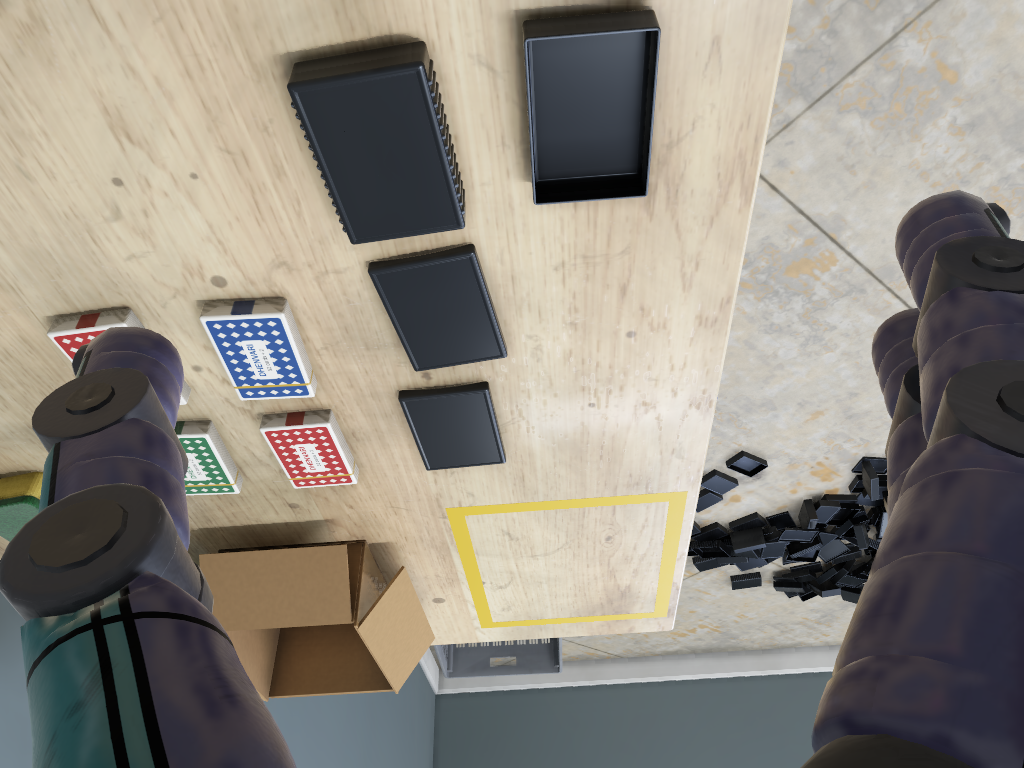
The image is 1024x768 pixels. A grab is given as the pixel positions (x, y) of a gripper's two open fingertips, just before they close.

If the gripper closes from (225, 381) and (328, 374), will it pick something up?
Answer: Yes

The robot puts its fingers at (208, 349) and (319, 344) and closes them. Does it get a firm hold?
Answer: Yes

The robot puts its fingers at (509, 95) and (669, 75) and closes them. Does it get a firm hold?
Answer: Yes

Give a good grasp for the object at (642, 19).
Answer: [[622, 79], [676, 65]]

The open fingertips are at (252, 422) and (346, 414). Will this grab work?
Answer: Yes

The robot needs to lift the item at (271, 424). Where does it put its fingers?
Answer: [[266, 448], [359, 441]]

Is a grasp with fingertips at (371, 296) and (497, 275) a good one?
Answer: Yes

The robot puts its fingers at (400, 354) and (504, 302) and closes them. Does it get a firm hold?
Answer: Yes

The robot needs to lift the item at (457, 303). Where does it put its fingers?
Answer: [[378, 320], [507, 298]]

